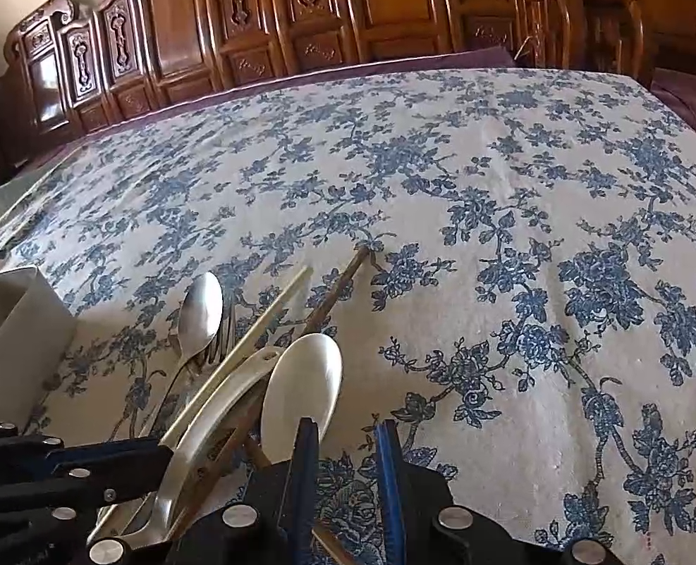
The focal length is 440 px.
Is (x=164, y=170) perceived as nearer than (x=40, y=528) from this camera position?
No

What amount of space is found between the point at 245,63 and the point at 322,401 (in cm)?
130.1

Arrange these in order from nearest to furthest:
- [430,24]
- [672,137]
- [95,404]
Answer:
[95,404], [672,137], [430,24]

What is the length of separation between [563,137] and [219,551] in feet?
1.316

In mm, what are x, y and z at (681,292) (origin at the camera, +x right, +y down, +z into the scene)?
(187, 0, 191)

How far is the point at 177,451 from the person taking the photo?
15.0 cm

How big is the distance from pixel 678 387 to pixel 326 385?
0.532 feet

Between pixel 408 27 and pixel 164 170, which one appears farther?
pixel 408 27

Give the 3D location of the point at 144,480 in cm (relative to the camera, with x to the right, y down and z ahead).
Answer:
(-7.5, 7.1, 13.5)

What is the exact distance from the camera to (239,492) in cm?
16.2

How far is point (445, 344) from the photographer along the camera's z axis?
200 mm

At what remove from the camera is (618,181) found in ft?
0.922

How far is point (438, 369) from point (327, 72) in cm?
110.0

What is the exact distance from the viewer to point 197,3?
3.696 ft

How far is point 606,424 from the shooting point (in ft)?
0.491

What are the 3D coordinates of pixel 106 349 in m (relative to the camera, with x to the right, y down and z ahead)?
(-0.156, 0.040, 0.248)

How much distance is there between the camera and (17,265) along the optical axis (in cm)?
40.0

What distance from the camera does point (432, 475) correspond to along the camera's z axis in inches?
3.74

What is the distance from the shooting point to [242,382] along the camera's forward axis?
171mm

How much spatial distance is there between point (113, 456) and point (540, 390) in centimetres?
17.3

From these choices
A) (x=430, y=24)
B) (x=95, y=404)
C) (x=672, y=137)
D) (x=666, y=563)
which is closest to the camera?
(x=666, y=563)

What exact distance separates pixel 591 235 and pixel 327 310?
0.169 meters

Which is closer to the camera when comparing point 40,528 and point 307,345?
point 40,528
